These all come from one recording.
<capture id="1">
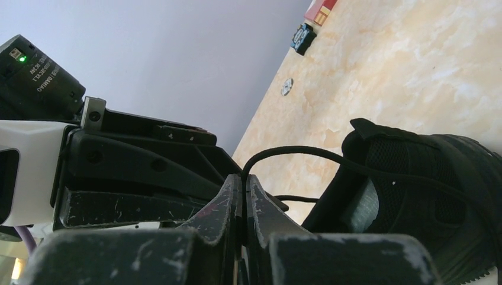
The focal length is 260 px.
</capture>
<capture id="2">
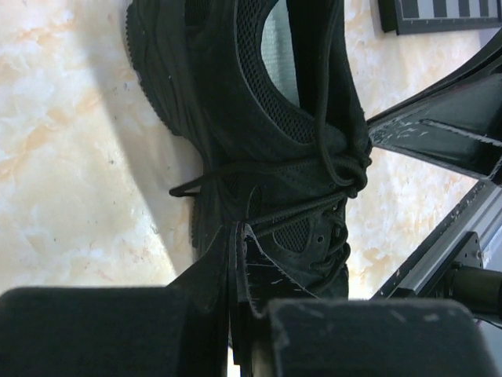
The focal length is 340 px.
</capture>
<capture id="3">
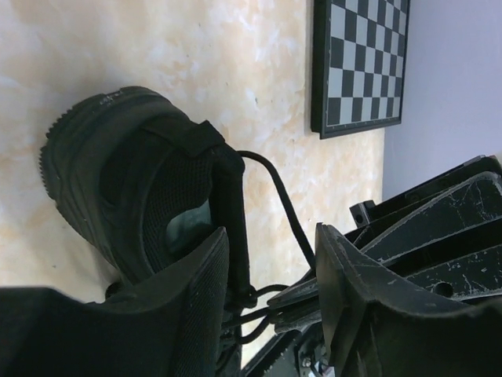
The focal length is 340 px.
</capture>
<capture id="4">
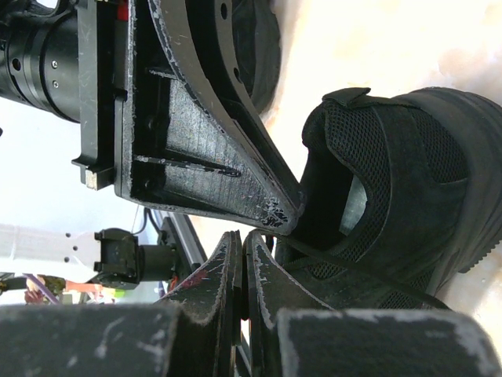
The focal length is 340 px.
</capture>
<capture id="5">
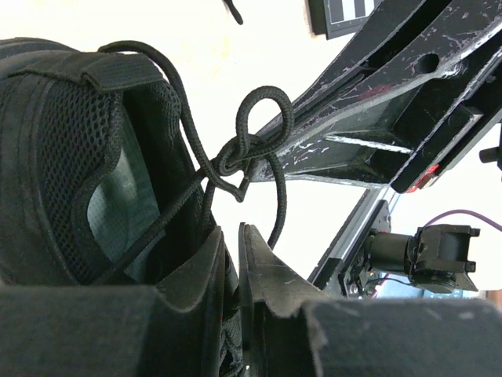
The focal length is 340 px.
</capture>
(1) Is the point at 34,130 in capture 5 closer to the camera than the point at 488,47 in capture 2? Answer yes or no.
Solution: yes
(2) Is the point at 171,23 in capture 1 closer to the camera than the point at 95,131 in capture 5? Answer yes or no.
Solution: no
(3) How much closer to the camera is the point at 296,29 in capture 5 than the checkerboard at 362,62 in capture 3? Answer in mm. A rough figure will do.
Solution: 117mm
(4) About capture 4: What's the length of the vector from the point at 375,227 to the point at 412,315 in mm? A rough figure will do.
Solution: about 131mm
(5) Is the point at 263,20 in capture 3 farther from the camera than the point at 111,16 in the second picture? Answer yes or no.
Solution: yes
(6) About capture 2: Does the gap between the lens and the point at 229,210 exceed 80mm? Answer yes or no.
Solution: yes
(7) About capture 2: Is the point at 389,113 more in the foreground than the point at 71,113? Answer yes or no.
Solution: no
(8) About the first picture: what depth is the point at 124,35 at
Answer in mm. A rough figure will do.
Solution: about 589mm
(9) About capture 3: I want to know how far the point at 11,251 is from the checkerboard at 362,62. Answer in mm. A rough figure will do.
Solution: about 456mm
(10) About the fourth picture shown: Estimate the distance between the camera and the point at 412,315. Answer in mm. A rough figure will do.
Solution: about 33mm
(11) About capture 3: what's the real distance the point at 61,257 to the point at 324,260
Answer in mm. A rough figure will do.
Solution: about 189mm
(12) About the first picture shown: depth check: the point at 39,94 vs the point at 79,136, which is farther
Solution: the point at 39,94
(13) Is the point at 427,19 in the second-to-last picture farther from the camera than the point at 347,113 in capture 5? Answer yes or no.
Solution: yes
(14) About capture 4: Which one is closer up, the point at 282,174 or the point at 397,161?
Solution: the point at 397,161
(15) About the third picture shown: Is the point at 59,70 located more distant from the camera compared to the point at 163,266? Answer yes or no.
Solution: yes
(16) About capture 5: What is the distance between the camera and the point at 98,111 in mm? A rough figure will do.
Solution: about 84mm
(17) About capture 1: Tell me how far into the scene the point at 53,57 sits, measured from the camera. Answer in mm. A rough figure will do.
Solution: about 586mm
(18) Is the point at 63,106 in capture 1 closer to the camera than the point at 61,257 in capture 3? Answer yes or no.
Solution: yes
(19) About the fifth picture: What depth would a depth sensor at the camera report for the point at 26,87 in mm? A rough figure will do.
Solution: about 95mm
